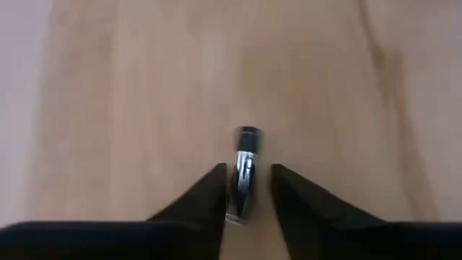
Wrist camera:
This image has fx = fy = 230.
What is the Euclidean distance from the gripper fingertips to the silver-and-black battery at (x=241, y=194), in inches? 0.5 inches
